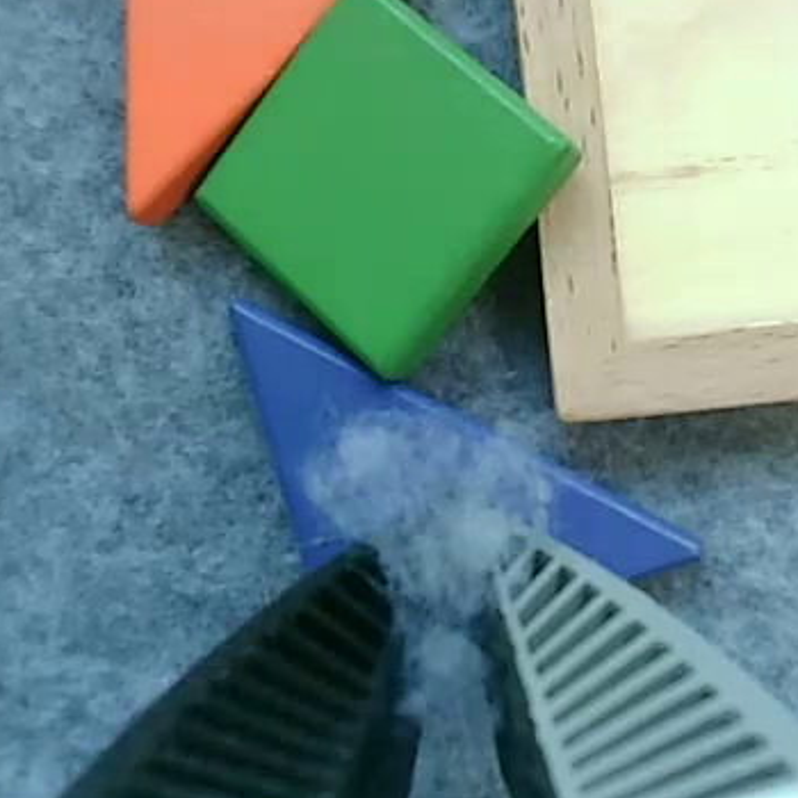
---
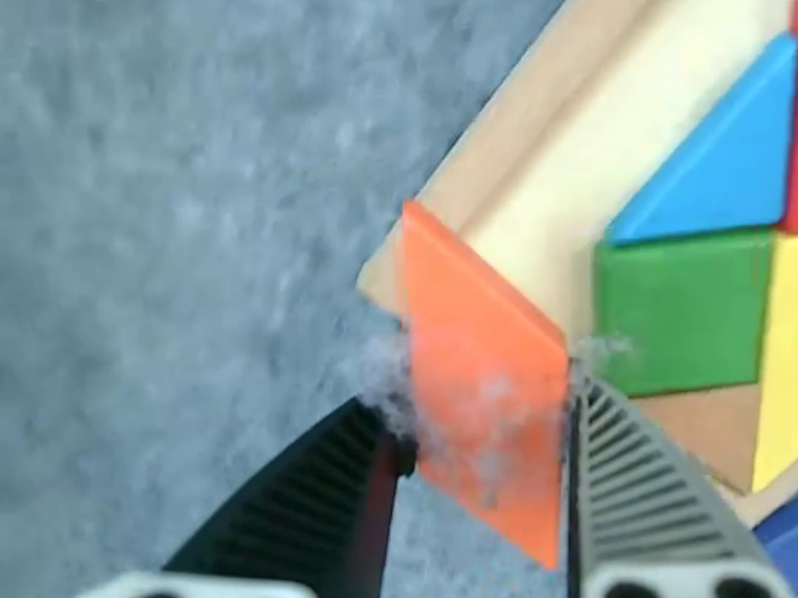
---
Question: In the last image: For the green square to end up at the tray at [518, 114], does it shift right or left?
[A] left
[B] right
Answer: A

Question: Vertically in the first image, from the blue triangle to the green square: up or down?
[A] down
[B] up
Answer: B

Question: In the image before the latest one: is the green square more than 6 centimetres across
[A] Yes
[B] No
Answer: B

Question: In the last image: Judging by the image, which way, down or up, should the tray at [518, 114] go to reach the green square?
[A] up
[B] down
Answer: B

